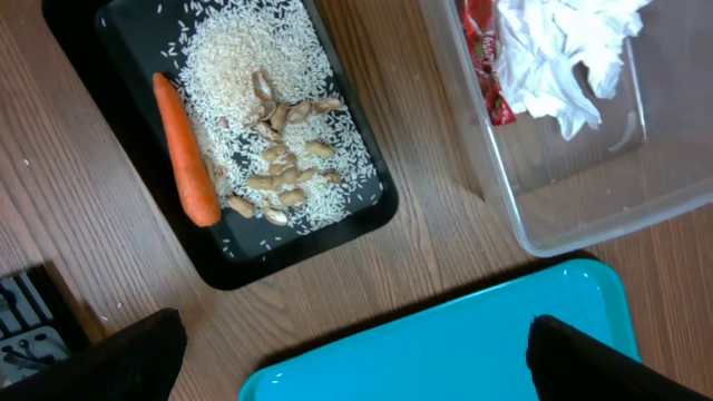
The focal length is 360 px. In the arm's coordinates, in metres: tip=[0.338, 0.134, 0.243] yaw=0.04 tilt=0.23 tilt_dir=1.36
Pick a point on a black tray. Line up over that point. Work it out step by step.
Black tray: pixel (115, 72)
Spot straight below the gripper: (341, 177)
Gap right in the image ≈ -0.192 m
Gap up in the image ≈ 0.088 m
Image right, in the arm's axes = (cos(yaw), sin(yaw)) = (cos(0.04), sin(0.04)) = (0.999, 0.040)
Image up, in the arm's axes = (-sin(yaw), cos(yaw)) = (-0.040, 0.999)
Move = gap right × image right + gap up × image up = -0.192 × (0.999, 0.040) + 0.088 × (-0.040, 0.999) = (-0.195, 0.080) m
Target = tip + move = (0.338, 0.134) + (-0.195, 0.080) = (0.143, 0.214) m
Length of the move = √((-0.195)² + 0.080²) = 0.211 m
Lined up to begin with (within 0.02 m)? 0.211 ≥ 0.02, so no
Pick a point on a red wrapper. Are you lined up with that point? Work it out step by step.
Red wrapper: pixel (501, 117)
Spot straight below the gripper: (341, 177)
Gap right in the image ≈ 0.119 m
Gap up in the image ≈ 0.055 m
Image right, in the arm's axes = (cos(yaw), sin(yaw)) = (cos(0.04), sin(0.04)) = (0.999, 0.040)
Image up, in the arm's axes = (-sin(yaw), cos(yaw)) = (-0.040, 0.999)
Move = gap right × image right + gap up × image up = 0.119 × (0.999, 0.040) + 0.055 × (-0.040, 0.999) = (0.117, 0.060) m
Target = tip + move = (0.338, 0.134) + (0.117, 0.060) = (0.455, 0.194) m
Length of the move = √(0.117² + 0.060²) = 0.131 m
Lined up (within 0.02 m)? 0.131 ≥ 0.02, so no
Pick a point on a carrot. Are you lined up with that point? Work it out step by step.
Carrot: pixel (196, 189)
Spot straight below the gripper: (341, 177)
Gap right in the image ≈ -0.124 m
Gap up in the image ≈ -0.008 m
Image right, in the arm's axes = (cos(yaw), sin(yaw)) = (cos(0.04), sin(0.04)) = (0.999, 0.040)
Image up, in the arm's axes = (-sin(yaw), cos(yaw)) = (-0.040, 0.999)
Move = gap right × image right + gap up × image up = -0.124 × (0.999, 0.040) + (-0.008) × (-0.040, 0.999) = (-0.124, -0.013) m
Target = tip + move = (0.338, 0.134) + (-0.124, -0.013) = (0.214, 0.121) m
Length of the move = √((-0.124)² + (-0.013)²) = 0.125 m
Lined up (within 0.02 m)? 0.125 ≥ 0.02, so no
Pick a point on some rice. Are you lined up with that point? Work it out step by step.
Rice: pixel (271, 45)
Spot straight below the gripper: (341, 177)
Gap right in the image ≈ -0.060 m
Gap up in the image ≈ 0.111 m
Image right, in the arm's axes = (cos(yaw), sin(yaw)) = (cos(0.04), sin(0.04)) = (0.999, 0.040)
Image up, in the arm's axes = (-sin(yaw), cos(yaw)) = (-0.040, 0.999)
Move = gap right × image right + gap up × image up = -0.060 × (0.999, 0.040) + 0.111 × (-0.040, 0.999) = (-0.064, 0.108) m
Target = tip + move = (0.338, 0.134) + (-0.064, 0.108) = (0.274, 0.242) m
Length of the move = √((-0.064)² + 0.108²) = 0.126 m
Lined up (within 0.02 m)? 0.126 ≥ 0.02, so no
